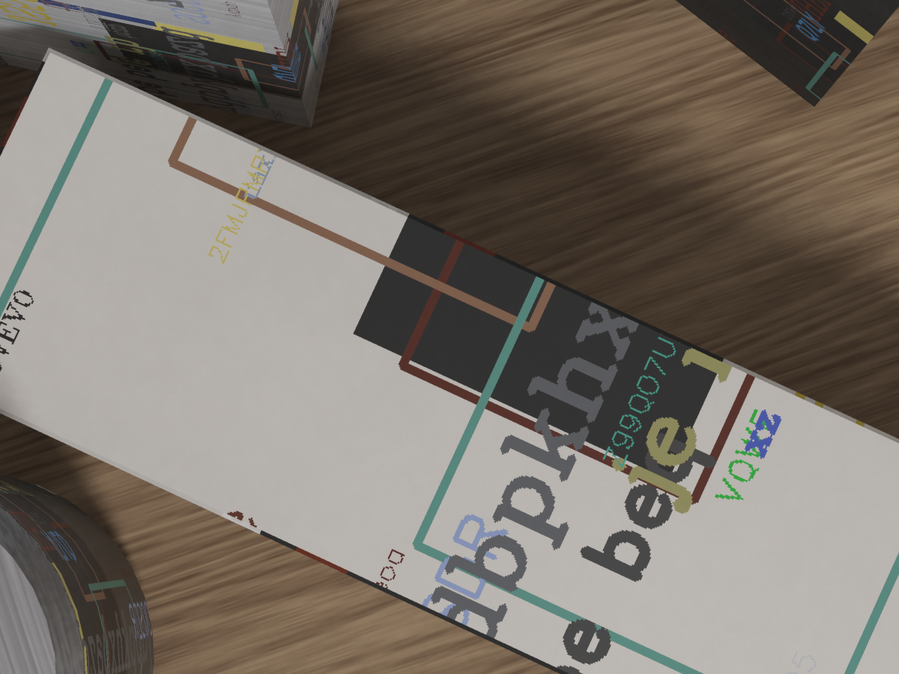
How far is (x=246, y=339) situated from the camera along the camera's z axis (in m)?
0.480

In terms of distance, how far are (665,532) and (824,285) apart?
0.304 ft

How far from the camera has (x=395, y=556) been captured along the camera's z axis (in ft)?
1.565

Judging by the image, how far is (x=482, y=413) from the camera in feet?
1.571

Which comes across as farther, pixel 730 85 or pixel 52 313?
pixel 730 85

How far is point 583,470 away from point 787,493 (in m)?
0.037

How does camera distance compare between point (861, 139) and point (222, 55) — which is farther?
point (861, 139)

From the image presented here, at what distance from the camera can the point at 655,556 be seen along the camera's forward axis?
477 mm

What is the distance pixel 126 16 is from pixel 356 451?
87 mm

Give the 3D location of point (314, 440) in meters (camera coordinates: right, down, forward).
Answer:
(-0.024, 0.019, 0.479)

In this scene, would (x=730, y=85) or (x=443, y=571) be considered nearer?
(x=443, y=571)

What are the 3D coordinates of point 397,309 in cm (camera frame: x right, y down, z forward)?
(-0.9, -0.5, 48.0)

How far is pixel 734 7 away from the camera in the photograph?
0.524 m

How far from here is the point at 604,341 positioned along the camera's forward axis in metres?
0.480

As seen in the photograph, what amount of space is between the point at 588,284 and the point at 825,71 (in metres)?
0.067

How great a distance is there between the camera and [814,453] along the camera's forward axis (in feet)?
1.569

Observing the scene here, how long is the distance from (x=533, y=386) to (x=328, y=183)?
52 mm

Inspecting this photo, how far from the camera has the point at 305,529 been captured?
47.7 centimetres

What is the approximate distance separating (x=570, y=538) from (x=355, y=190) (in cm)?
7.4

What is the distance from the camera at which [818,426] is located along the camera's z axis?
479 mm

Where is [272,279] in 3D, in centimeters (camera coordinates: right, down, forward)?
(-3.2, -1.0, 48.1)
